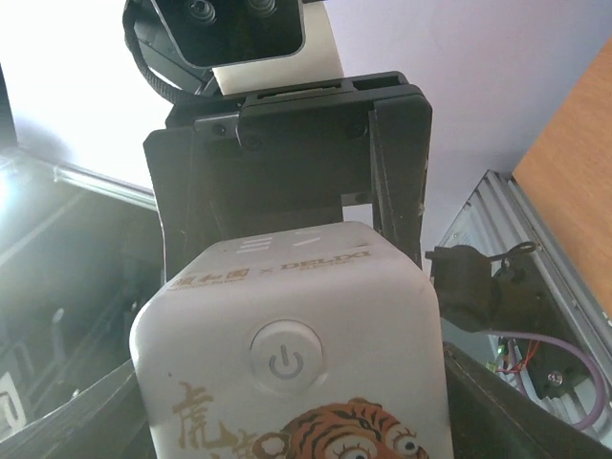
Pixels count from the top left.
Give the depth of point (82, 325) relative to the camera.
I'd say 275.8 centimetres.
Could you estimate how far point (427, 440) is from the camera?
The depth is 6.7 centimetres.
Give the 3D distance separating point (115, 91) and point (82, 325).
About 260.8 centimetres apart.
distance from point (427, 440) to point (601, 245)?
45.7 centimetres
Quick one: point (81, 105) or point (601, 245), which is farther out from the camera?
Point (81, 105), I'd say.
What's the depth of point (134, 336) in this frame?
The camera is 6.5 centimetres from point (134, 336).
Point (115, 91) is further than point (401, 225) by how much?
59.1 centimetres, approximately.
